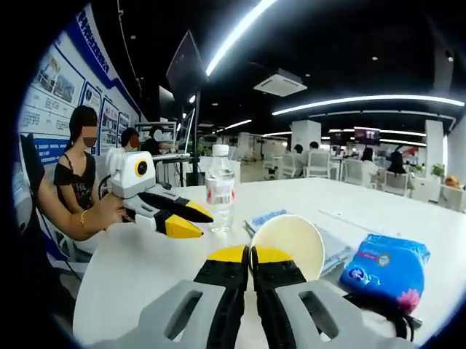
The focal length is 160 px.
How wide does the hand have to open to take the red label? Answer: 0.053 m
Using depth, how far is the white table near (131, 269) from the red label near (220, 189)? Answer: 0.216 m
Range to the white paper cup? Answer: 0.129 m
